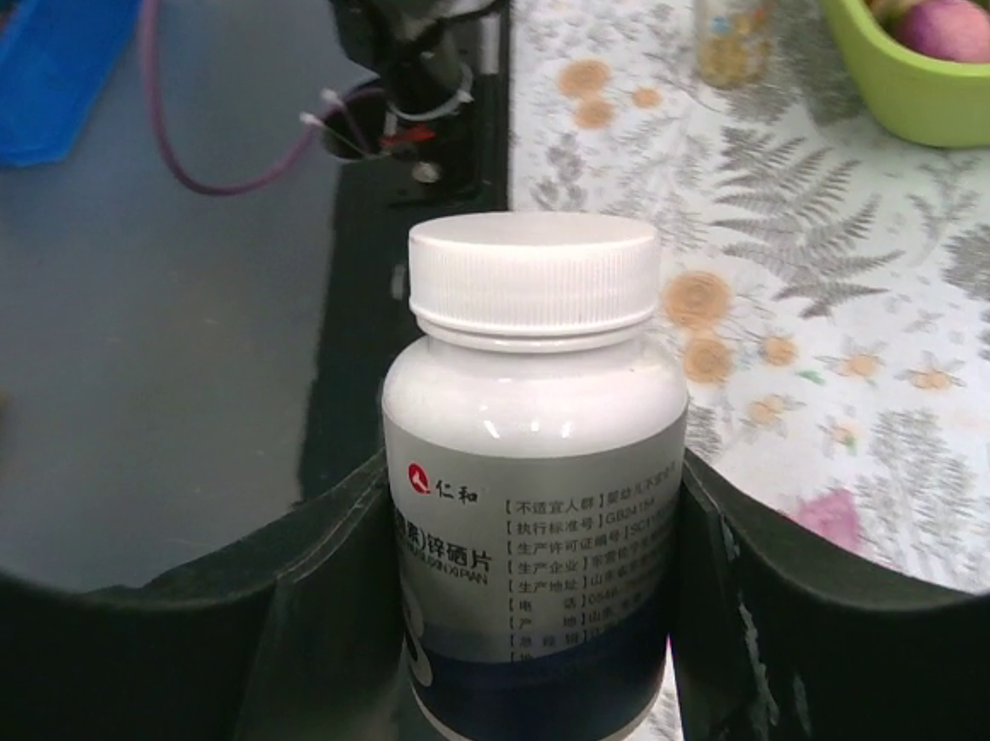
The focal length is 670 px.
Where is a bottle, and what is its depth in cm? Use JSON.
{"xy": [535, 411], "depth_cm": 9.2}
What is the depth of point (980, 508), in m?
0.314
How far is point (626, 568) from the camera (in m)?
0.102
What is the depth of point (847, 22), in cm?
37.7
